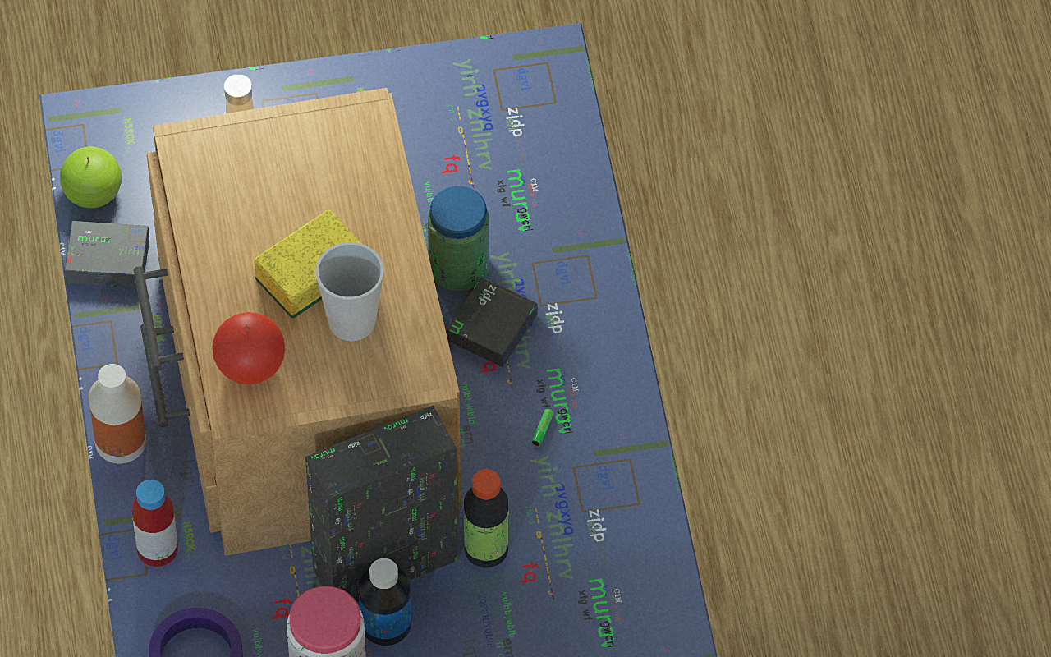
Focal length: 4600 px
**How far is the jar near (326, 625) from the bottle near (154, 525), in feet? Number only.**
0.8

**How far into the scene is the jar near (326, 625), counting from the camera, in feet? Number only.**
15.9

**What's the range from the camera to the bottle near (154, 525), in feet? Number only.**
16.2

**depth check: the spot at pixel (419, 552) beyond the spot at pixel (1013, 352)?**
No

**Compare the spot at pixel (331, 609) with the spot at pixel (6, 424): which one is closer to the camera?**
spot at pixel (331, 609)

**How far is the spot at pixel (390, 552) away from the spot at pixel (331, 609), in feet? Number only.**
0.4

